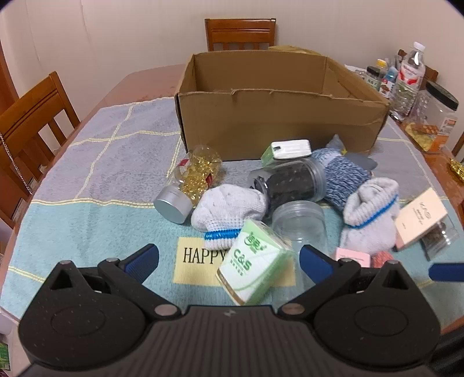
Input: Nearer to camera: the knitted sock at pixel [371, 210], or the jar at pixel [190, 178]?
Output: The knitted sock.
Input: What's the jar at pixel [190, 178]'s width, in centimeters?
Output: 4 centimeters.
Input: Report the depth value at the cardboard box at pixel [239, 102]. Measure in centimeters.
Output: 22 centimeters.
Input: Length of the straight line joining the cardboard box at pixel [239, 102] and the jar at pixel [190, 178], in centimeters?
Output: 10 centimeters.
